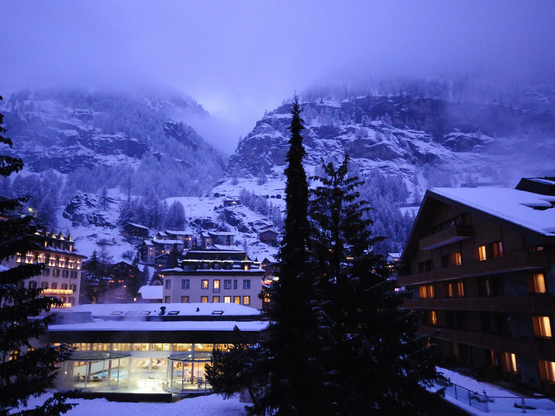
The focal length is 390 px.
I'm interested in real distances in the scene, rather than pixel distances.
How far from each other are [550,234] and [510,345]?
329 inches

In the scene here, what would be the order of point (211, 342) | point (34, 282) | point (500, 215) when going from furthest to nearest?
point (34, 282), point (211, 342), point (500, 215)

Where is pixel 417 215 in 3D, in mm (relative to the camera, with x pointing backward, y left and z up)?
(-40098, -14475, -773)

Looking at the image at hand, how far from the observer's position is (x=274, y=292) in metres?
14.0

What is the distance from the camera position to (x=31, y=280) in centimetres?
6366

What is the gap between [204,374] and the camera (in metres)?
33.6

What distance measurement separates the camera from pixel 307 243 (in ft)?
48.0

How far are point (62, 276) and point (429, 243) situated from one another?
67.0 meters

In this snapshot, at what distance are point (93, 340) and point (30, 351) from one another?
29587 mm

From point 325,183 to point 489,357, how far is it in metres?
21.7

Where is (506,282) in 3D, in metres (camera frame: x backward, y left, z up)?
(-28.29, -16.76, -5.43)

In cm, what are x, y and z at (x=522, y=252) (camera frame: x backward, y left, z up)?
(-2409, -1532, -281)

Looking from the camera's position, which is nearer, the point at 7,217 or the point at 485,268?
the point at 485,268

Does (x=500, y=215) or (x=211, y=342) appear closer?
(x=500, y=215)

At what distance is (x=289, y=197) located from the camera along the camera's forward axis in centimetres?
1434

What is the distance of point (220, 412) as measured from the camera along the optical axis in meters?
23.9

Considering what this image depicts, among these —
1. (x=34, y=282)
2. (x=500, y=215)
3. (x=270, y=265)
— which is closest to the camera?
(x=270, y=265)

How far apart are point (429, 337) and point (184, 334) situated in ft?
80.3

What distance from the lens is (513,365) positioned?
27049mm

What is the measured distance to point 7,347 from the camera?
10376 millimetres

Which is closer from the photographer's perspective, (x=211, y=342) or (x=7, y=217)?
(x=211, y=342)

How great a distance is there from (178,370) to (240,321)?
7797 mm

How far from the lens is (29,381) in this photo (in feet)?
34.3
